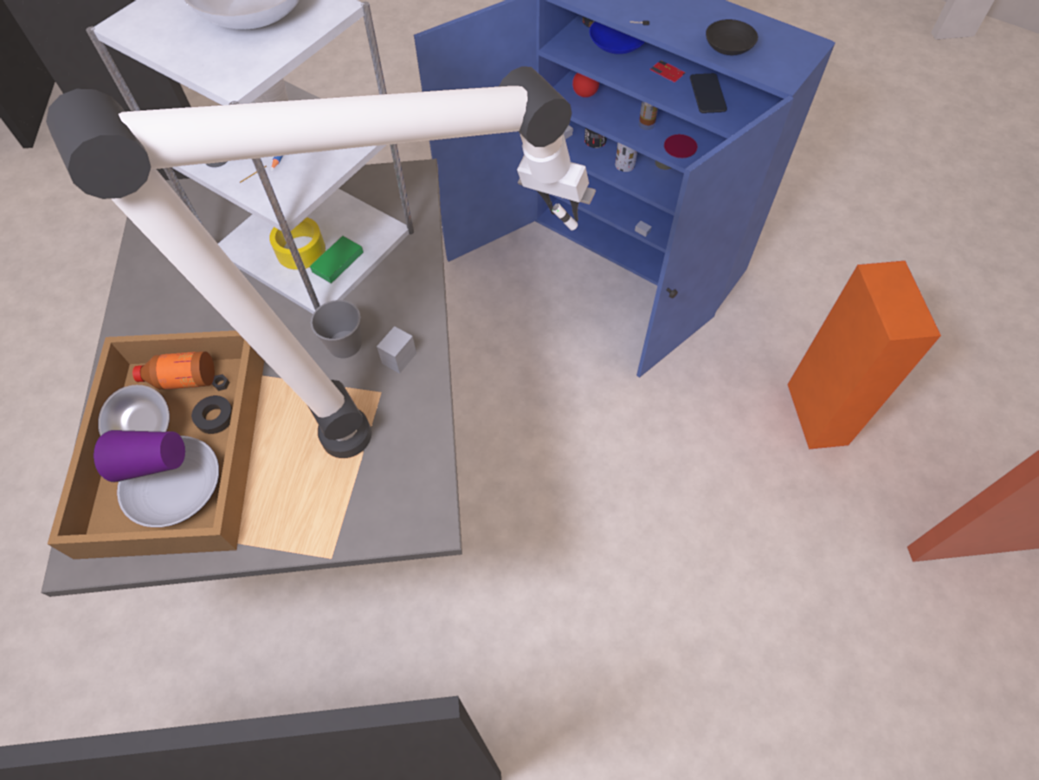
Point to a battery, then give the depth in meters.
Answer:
(564,217), 1.147 meters

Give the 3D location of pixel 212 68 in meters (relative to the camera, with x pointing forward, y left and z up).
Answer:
(1.025, 0.428, 0.447)

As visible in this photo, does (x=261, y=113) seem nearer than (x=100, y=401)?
Yes

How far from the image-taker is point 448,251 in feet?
8.446

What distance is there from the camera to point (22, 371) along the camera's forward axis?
2.410m

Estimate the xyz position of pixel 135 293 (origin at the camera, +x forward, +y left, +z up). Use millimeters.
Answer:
(1448, 757, 190)

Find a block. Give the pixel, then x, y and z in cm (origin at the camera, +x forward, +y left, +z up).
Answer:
(396, 349), at (130.5, 21.7, 7.1)

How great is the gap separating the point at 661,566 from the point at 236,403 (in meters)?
1.288

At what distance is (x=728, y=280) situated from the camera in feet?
7.776

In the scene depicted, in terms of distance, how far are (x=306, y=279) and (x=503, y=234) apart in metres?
1.458

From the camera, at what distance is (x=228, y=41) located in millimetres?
1056

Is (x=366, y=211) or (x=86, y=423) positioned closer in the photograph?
(x=86, y=423)

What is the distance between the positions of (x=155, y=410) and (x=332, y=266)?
1.363 ft

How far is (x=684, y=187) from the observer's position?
65.35 inches

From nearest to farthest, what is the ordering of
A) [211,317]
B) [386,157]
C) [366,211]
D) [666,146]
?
[211,317]
[366,211]
[666,146]
[386,157]

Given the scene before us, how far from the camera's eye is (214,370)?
1330 millimetres

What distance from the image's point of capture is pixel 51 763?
700 mm

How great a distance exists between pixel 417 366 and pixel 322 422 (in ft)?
0.807

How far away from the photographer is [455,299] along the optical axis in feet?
8.326
